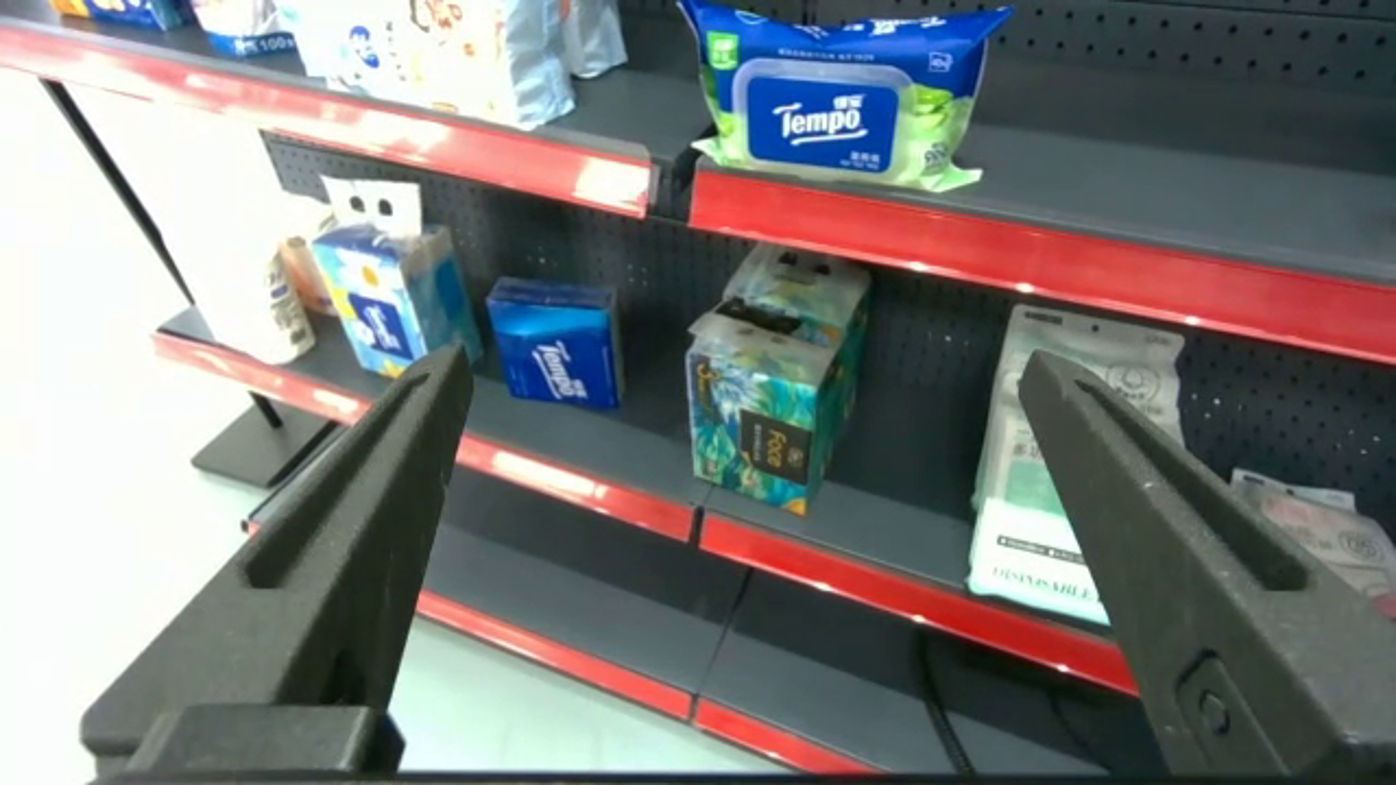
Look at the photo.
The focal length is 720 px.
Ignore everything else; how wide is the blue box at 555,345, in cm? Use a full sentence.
To fit around the blue box at 555,345, the fingers should spread 14.5 cm.
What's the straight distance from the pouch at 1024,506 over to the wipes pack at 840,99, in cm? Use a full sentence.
The actual distance between the pouch at 1024,506 and the wipes pack at 840,99 is close to 43.9 cm.
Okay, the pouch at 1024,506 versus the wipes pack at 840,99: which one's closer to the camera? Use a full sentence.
From the camera's viewpoint, the closer of the pouch at 1024,506 and the wipes pack at 840,99 is the wipes pack.
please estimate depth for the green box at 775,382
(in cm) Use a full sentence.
The distance between the lens and the green box at 775,382 is 64.7 cm.
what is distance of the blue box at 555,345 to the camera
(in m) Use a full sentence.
Seen from the camera, the blue box at 555,345 lies at a depth of 0.823 m.
